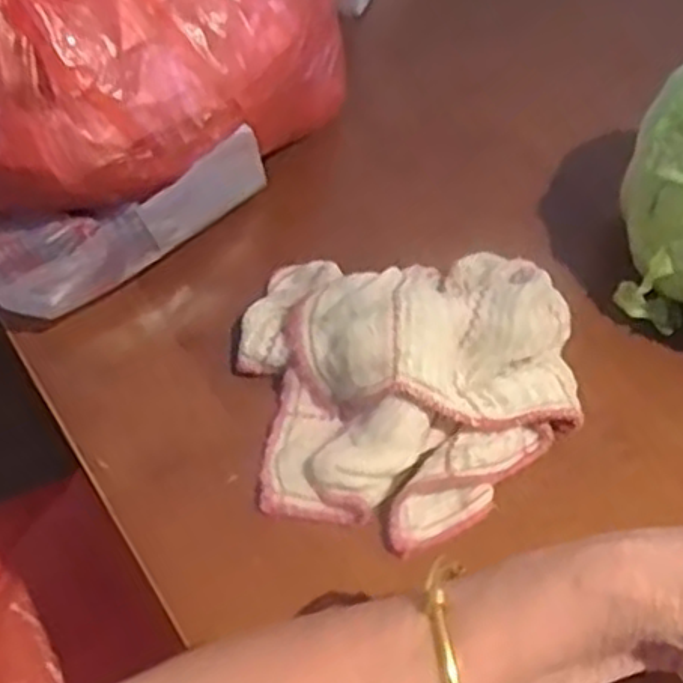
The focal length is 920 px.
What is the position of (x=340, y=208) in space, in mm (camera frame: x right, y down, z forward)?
(0, -75, 527)

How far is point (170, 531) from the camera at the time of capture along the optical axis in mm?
397

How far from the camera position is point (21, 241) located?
44.9 cm

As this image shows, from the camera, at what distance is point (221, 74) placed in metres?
0.419

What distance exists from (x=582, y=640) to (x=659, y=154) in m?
0.232

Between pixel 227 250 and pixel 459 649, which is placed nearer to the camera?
pixel 459 649

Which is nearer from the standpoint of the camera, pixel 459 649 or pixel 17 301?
pixel 459 649

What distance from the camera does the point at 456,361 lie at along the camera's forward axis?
0.416 metres

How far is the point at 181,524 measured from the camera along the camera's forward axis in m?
0.398

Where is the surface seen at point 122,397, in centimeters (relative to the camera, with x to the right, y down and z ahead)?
(-10.0, 2.6, 42.5)

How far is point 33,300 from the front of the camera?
0.425 metres

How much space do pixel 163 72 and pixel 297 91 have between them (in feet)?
0.272

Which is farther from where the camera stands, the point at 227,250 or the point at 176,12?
the point at 227,250

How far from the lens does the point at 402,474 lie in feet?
1.300

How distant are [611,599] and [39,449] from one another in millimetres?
628

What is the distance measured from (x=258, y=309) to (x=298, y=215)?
10.3 centimetres

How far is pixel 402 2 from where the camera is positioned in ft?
2.223

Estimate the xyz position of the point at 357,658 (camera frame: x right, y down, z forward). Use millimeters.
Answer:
(5, 96, 277)

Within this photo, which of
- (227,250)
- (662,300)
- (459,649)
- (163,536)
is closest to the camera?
(459,649)

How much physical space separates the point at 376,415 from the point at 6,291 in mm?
176

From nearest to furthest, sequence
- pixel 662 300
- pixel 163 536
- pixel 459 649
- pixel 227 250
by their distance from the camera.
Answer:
1. pixel 459 649
2. pixel 163 536
3. pixel 662 300
4. pixel 227 250

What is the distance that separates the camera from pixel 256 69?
16.70 inches

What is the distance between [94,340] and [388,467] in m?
0.172
